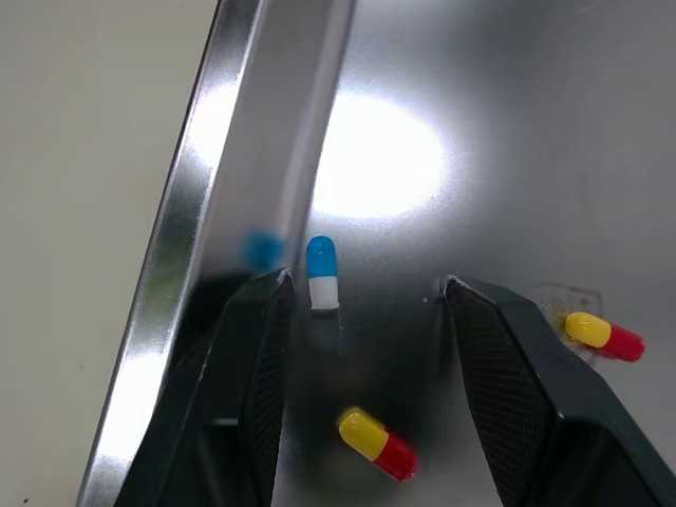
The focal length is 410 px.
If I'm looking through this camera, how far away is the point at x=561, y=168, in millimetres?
115 millimetres from the camera.
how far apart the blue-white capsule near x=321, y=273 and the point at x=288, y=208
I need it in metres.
roughly 0.019 metres
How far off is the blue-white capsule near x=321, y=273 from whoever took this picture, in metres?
Maybe 0.107 metres.
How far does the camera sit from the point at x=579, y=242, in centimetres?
That's 11.2 centimetres.
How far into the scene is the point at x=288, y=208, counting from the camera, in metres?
Depth: 0.107 metres.
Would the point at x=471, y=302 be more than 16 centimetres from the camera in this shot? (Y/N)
N
